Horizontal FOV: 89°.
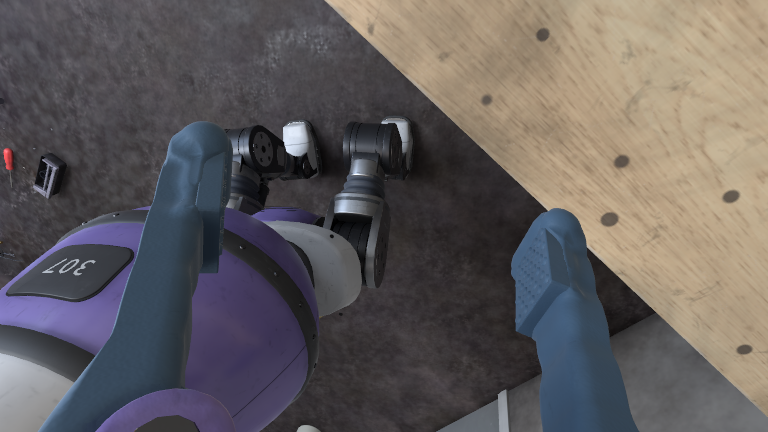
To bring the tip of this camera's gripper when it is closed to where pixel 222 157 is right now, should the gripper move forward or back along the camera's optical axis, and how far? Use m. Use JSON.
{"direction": "back", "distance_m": 0.025}

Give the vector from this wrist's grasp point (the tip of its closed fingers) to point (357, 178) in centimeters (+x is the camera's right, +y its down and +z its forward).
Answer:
(-5.9, -7.9, 74.1)

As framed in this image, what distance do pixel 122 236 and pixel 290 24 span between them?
952 mm

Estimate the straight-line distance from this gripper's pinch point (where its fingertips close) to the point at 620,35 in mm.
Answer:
258

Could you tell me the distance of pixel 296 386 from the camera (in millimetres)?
530

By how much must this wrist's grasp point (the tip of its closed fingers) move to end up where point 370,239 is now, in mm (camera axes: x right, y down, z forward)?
(-28, 53, 672)

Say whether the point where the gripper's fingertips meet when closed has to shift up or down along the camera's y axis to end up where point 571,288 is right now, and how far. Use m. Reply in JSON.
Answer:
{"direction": "down", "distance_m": 0.024}

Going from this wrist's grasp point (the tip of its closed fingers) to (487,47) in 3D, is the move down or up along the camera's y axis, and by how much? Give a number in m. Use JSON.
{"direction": "up", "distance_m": 0.126}

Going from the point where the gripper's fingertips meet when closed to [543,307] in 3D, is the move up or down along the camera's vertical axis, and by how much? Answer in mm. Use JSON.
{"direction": "down", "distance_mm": 30}

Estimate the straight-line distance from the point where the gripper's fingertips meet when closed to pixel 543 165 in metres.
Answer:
0.24

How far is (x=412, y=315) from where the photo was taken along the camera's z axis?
5.254 feet

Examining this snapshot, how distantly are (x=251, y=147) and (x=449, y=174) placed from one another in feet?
2.09

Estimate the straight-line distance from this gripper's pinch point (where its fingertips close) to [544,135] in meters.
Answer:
0.24

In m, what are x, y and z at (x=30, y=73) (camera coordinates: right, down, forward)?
(-1.333, -0.537, 1.485)

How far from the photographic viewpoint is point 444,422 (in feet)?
6.05

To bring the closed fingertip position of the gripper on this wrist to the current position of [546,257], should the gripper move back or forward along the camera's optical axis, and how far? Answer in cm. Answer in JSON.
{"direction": "back", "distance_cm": 2.1}

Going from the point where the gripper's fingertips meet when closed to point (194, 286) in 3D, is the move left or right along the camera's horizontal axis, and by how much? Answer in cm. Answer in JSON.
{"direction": "left", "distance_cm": 4.4}

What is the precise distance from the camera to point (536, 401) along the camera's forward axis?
1510 millimetres

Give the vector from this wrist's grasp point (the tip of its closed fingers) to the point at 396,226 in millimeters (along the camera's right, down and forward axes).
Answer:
(45, 43, 1298)

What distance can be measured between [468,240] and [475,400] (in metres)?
0.81
